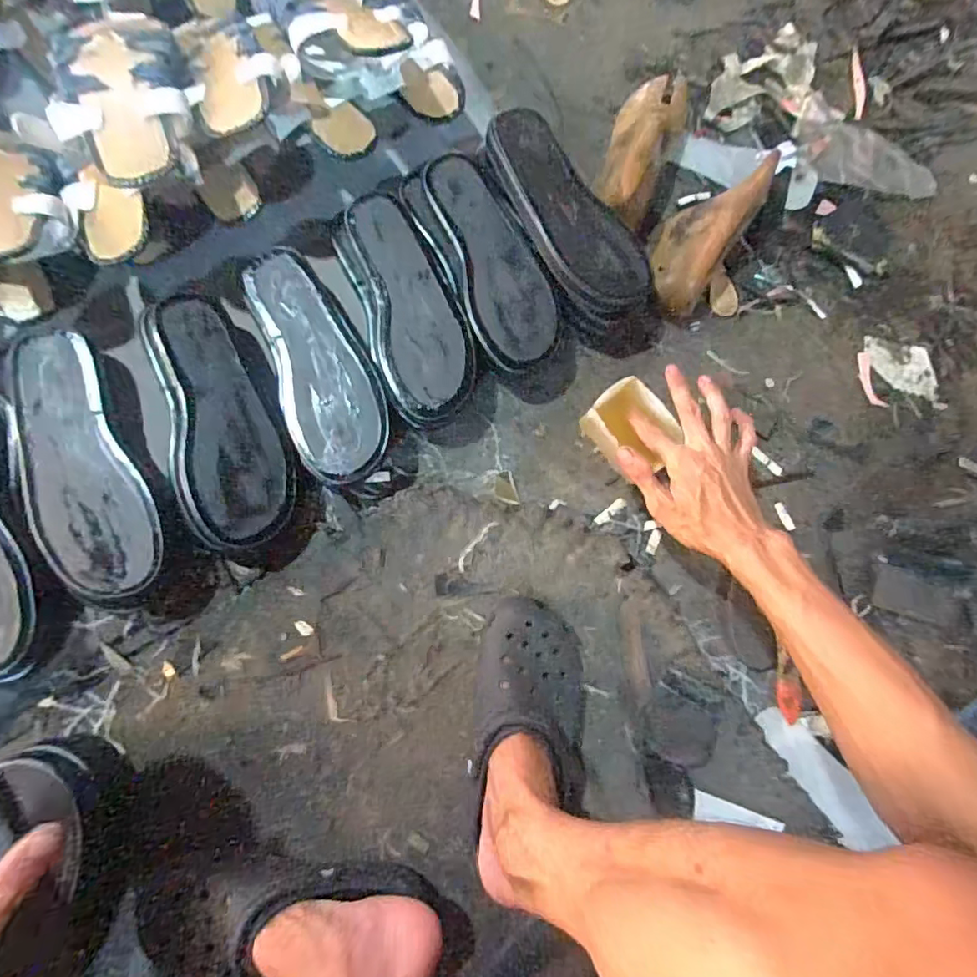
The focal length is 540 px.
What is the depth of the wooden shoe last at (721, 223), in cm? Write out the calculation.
Edge pixels: (771, 151), (711, 308)
Physical span ≈ 20.0 cm
Span in the image = √((771 - 711)² + (308 - 151)²) = 168 px
Distance = focal length × physical span / span in the image = 540 × 20.0 / 168 = 64.3 cm
